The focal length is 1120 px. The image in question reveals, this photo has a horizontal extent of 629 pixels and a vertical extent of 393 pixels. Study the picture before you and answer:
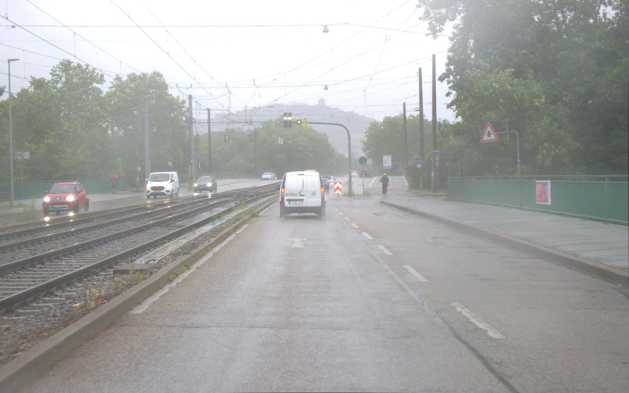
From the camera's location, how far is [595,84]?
6013cm

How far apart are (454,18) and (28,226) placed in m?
35.0

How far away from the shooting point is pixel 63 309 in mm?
13197

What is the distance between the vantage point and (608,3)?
219 feet

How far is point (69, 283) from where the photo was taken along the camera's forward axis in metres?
16.1

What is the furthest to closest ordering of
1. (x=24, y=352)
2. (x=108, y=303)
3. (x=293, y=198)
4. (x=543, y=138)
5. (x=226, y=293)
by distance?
1. (x=543, y=138)
2. (x=293, y=198)
3. (x=226, y=293)
4. (x=108, y=303)
5. (x=24, y=352)

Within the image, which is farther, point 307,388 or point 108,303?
point 108,303

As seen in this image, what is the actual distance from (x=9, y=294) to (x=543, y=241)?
12366 mm

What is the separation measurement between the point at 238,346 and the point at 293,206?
32.1 m

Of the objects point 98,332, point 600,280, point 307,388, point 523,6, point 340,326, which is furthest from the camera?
point 523,6

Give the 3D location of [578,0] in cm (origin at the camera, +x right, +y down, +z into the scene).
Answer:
(1511, -1083, 6376)

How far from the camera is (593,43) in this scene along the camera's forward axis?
60.8 m

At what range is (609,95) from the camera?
212 ft

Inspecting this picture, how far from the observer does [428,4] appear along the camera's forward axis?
72.1m

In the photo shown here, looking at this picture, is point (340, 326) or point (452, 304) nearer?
point (340, 326)

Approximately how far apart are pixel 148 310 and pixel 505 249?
12.9m

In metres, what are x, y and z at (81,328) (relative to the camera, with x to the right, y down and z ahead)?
(-2.10, 1.23, 10.20)

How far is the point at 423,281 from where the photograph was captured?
55.1ft

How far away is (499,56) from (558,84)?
5.03m

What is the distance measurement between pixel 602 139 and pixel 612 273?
48107mm

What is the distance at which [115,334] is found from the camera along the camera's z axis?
11.0 m

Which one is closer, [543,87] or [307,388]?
[307,388]

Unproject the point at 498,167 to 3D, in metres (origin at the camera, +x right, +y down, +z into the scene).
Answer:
(9.34, -1.24, 56.44)
